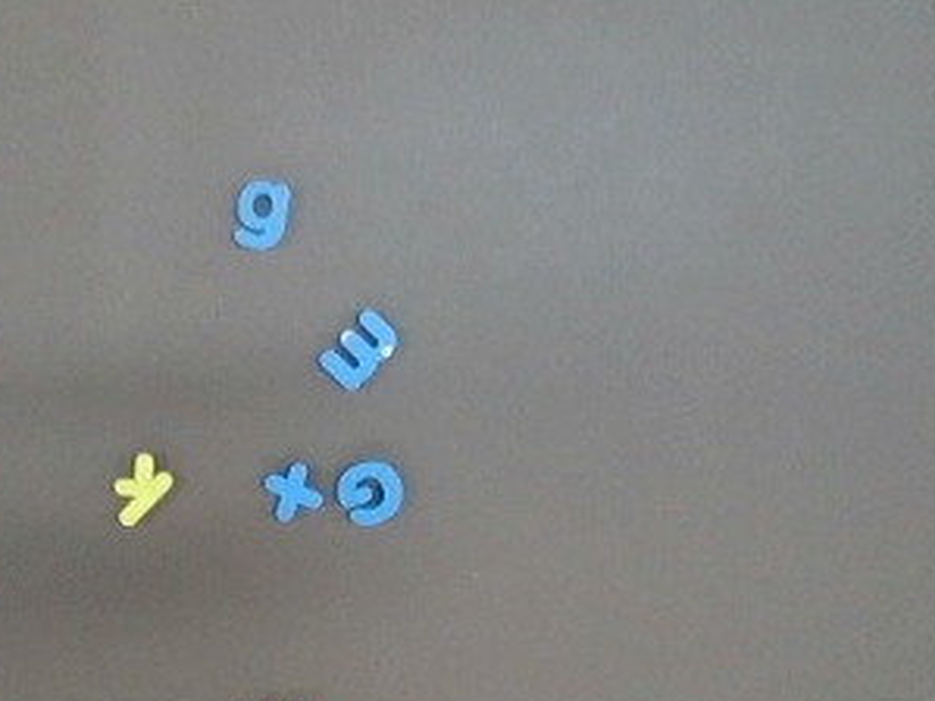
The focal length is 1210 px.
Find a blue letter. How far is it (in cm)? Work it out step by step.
Location: (370, 345)
Opposite edges: (333, 377), (389, 322)
Size in pixels = √((389 − 333)² + (377 − 322)²) = 78 px
Real size ≈ 3.8 cm
Distance = focal length × real size ÷ size in pixels = 1210 × 3.8 ÷ 78 = 58.9 cm
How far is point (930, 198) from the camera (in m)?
0.592
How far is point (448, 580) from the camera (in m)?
0.612
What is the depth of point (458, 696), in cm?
62.0
